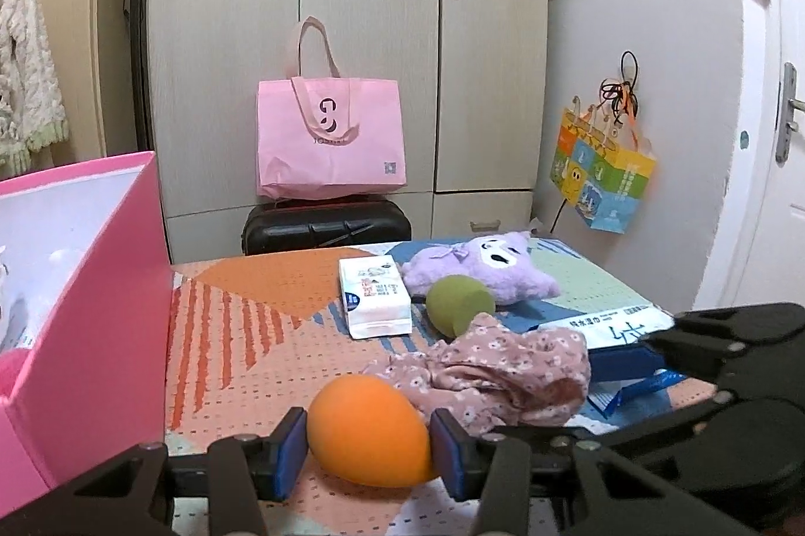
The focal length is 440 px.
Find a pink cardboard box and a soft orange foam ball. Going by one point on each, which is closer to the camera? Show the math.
Pink cardboard box: pixel (86, 256), depth ≈ 11.3 cm
Soft orange foam ball: pixel (368, 436), depth ≈ 13.8 cm
Comparison: 11.3 < 13.8
Answer: pink cardboard box
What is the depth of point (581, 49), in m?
0.893
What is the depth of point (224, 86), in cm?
84.9
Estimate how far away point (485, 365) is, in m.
0.163
